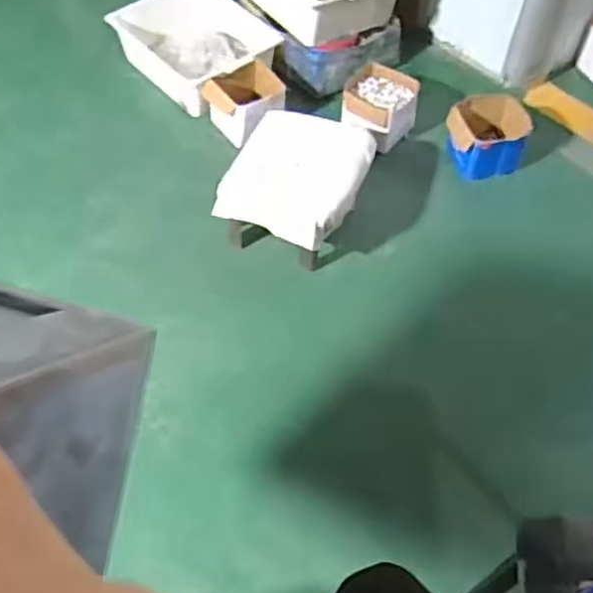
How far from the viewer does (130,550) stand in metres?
1.06

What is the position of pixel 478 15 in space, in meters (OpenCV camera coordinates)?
(0.432, -0.669, 1.728)

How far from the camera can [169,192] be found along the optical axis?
1513mm

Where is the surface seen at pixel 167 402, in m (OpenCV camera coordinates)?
(-0.234, 0.193, 1.273)

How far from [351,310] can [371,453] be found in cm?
31.8

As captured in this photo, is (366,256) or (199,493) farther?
(366,256)

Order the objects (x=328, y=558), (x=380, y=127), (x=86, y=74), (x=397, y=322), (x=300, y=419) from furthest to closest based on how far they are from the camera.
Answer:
(x=86, y=74) > (x=380, y=127) > (x=397, y=322) > (x=300, y=419) > (x=328, y=558)

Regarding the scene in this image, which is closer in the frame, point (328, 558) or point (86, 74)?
point (328, 558)

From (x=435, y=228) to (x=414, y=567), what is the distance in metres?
0.73

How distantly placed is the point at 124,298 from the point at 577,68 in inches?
48.65

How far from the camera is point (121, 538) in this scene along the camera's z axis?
1.07m

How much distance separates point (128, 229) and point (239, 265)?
24.5cm

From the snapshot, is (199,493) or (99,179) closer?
(199,493)

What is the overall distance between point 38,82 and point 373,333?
1098 millimetres

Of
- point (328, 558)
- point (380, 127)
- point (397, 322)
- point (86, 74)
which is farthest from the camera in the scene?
point (86, 74)

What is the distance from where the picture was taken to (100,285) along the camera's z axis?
4.521ft

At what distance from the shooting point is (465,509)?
1165 millimetres

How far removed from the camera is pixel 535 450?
1.19m

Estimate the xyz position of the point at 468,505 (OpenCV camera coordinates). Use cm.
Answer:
(28.3, 34.4, 117.0)

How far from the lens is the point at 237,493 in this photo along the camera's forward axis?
116.0cm

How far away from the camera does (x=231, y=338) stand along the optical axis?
1.42 metres

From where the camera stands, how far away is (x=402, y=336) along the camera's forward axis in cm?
137.4

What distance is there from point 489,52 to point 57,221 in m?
1.08
